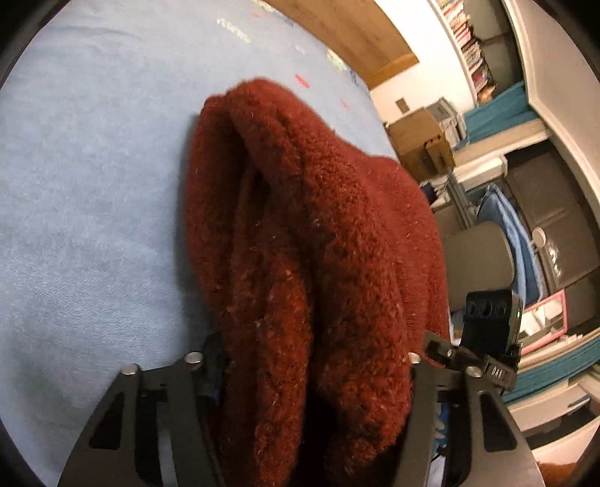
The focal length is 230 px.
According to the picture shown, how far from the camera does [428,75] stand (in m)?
1.218

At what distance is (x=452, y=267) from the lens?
1.082 meters

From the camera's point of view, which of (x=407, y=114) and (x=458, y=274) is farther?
(x=407, y=114)

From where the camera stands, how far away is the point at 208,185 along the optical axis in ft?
0.395

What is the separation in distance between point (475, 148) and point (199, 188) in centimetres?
250.4

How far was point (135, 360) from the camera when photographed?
85 millimetres

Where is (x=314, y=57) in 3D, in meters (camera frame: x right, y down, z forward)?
(0.043, -0.707, 0.612)

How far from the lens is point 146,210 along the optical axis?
114mm

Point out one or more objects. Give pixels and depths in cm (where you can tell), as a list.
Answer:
- light blue bedspread (86,209)
- grey chair (479,258): 96.2 cm
- folded dark red knitted garment (319,239): 7.8 cm
- wooden headboard (356,33)

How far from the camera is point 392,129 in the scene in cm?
172.8

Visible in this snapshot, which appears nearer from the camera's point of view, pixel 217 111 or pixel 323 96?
pixel 217 111

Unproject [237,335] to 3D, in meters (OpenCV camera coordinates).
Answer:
(-0.026, 0.034, 0.086)

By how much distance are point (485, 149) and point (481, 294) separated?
2.288 m

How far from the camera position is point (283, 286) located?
0.079 meters

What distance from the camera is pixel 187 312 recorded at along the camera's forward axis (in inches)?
4.62

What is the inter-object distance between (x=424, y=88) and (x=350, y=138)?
169.8 cm

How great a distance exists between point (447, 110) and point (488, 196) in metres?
0.997

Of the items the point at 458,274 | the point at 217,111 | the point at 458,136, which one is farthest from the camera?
the point at 458,136
